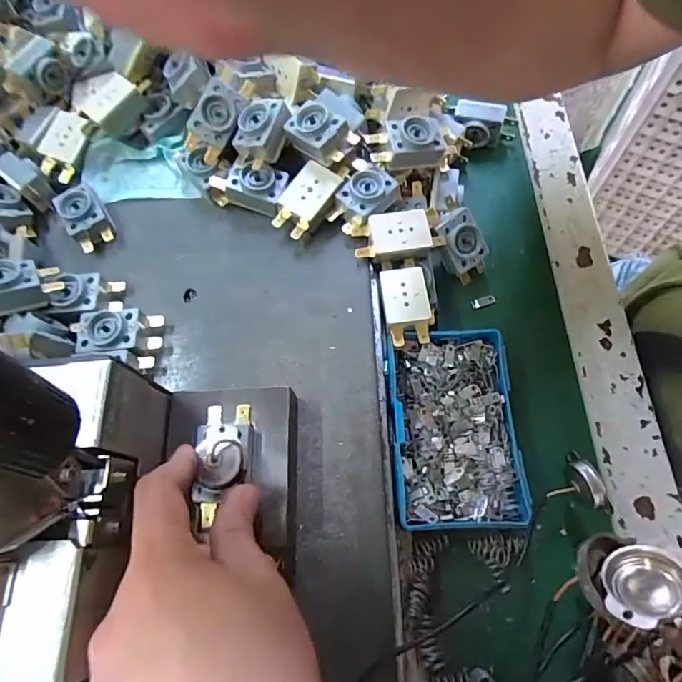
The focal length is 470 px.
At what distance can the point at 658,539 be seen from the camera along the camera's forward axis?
261mm

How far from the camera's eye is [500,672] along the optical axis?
24.7cm

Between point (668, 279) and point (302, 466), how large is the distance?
0.30m

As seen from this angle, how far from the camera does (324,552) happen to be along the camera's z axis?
24.5cm

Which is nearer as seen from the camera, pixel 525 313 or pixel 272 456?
pixel 272 456

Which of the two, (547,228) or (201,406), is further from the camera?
(547,228)

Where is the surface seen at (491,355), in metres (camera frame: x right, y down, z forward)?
(0.093, 0.009, 0.290)

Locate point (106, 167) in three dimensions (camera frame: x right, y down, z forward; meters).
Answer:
(-0.177, -0.131, 0.353)

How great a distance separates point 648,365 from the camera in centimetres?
31.3

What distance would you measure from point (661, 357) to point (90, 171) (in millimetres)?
425

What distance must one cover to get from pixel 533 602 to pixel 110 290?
0.32m

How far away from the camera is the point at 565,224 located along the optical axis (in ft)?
1.11

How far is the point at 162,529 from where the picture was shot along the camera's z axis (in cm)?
17.0

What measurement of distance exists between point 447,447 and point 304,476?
0.288ft

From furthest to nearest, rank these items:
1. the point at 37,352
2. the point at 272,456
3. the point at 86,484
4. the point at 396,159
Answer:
the point at 396,159 → the point at 37,352 → the point at 272,456 → the point at 86,484

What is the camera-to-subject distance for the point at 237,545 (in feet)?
0.65

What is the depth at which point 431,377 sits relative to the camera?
294mm

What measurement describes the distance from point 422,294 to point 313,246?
0.08 meters

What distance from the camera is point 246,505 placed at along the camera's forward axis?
0.21 metres

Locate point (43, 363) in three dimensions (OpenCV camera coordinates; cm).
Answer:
(-13.4, 1.0, 21.0)

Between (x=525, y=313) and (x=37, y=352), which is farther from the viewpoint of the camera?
(x=525, y=313)

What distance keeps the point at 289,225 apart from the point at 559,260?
7.51 inches

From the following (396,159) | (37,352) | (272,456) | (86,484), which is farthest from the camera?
(396,159)
